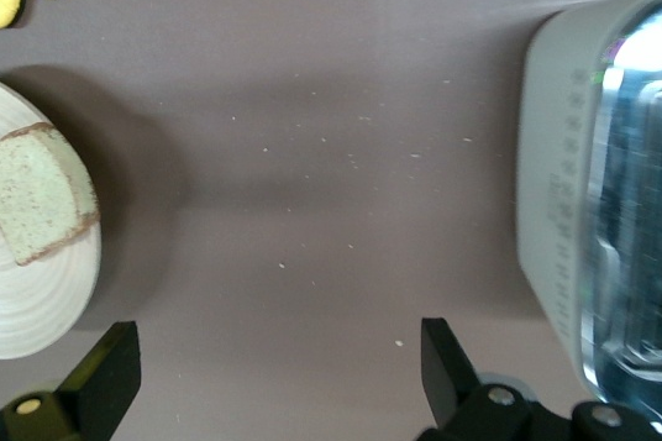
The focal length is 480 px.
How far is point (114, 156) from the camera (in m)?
0.497
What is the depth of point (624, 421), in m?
0.092
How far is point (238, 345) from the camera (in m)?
0.517
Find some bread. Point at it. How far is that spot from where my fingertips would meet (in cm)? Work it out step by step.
Where the fingertips would meet: at (280, 328), depth ≈ 16.4 cm
Bread: at (32, 182), depth ≈ 45.9 cm
Forward = object depth − fingertip depth = 45.9 − 16.4 = 29.5 cm
Right of the fingertips ≈ -25.9 cm
Down from the fingertips ≈ -3.2 cm
Straight-line distance = √(forward² + right² + down²) = √(29.5² + (-25.9)² + (-3.2)²) = 39.4 cm
